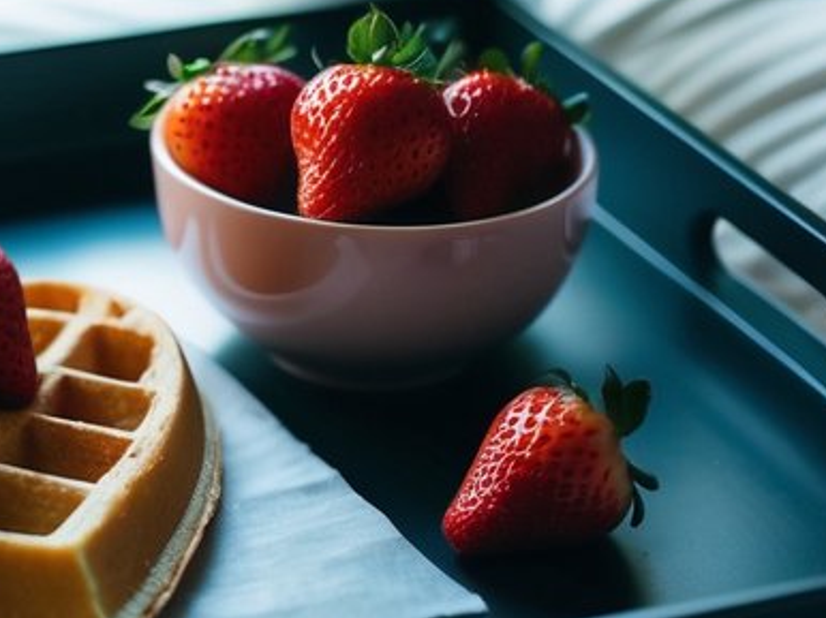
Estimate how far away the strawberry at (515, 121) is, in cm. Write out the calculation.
Endpoints: (528, 45), (528, 208)
Physical span: about 6.0 cm
Apparent span = 208 - 45 = 163 px
Focal length: about 2860 px
Depth = focal length * physical span / apparent span = 2860 * 6.0 / 163 = 105.3 cm
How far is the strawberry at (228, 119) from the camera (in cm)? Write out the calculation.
Endpoints: (268, 27), (268, 210)
Physical span: about 6.9 cm
Apparent span = 210 - 27 = 183 px
Depth = focal length * physical span / apparent span = 2860 * 6.9 / 183 = 107.8 cm
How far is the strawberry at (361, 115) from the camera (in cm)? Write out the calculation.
Endpoints: (371, 9), (371, 222)
Physical span: about 7.7 cm
Apparent span = 222 - 9 = 213 px
Depth = focal length * physical span / apparent span = 2860 * 7.7 / 213 = 103.4 cm
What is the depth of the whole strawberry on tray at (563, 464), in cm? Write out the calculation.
Endpoints: (458, 487), (658, 487)
Physical span: about 6.6 cm
Apparent span = 658 - 458 = 200 px
Depth = focal length * physical span / apparent span = 2860 * 6.6 / 200 = 94.4 cm
